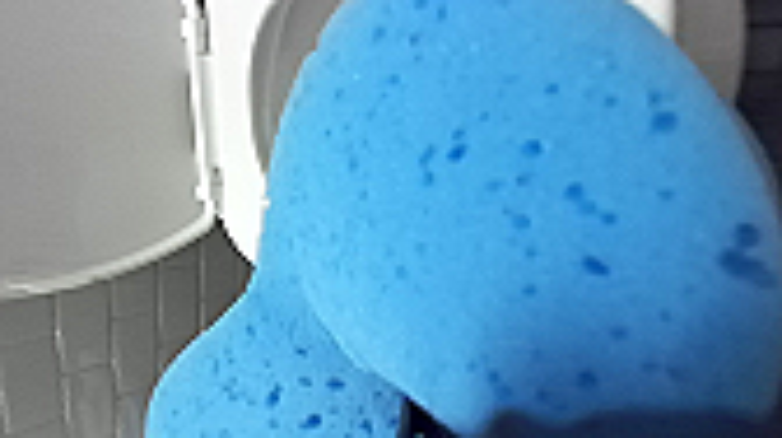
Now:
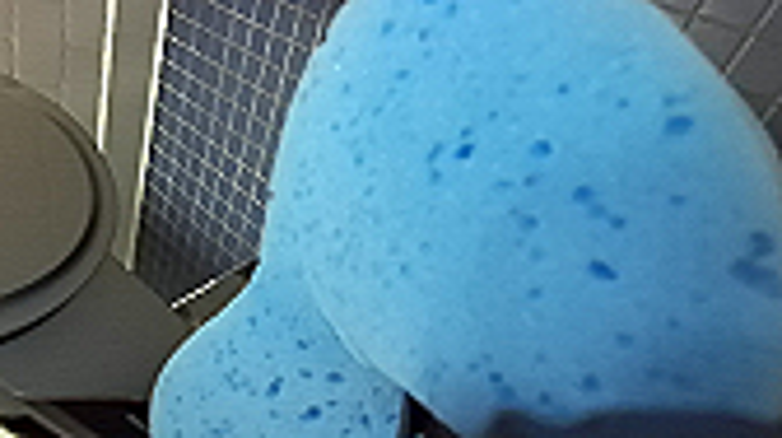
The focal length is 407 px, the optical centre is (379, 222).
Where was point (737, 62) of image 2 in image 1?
out of view
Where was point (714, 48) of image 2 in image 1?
out of view
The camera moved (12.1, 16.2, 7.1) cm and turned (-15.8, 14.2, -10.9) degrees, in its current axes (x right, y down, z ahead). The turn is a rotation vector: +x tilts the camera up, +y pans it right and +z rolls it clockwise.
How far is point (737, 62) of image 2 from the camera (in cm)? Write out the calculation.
In image 1: out of view, so can't triangulate
Depth by eye ~ 40.9 cm
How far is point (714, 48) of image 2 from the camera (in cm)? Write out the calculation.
In image 1: out of view, so can't triangulate
Depth by eye ~ 41.5 cm
